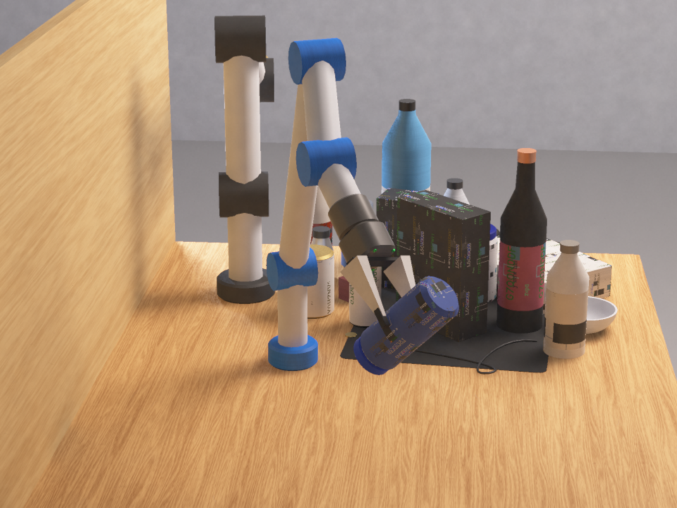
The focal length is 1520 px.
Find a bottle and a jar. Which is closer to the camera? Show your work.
Bottle: at (566, 304), depth ≈ 237.1 cm
Jar: at (407, 325), depth ≈ 188.1 cm
Depths: 188.1 < 237.1
Answer: jar
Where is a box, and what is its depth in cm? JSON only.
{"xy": [448, 253], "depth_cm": 243.5}
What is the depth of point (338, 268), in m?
2.793
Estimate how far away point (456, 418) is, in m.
2.202
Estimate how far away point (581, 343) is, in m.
2.404
